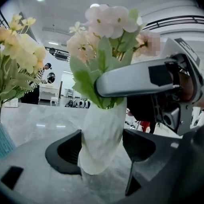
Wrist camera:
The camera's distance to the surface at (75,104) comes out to 256cm.
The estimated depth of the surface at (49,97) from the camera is 238cm.
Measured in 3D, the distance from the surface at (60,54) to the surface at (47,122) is 574cm.
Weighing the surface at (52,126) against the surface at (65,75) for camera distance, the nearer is the surface at (52,126).
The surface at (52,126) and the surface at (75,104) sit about 250cm from each other.
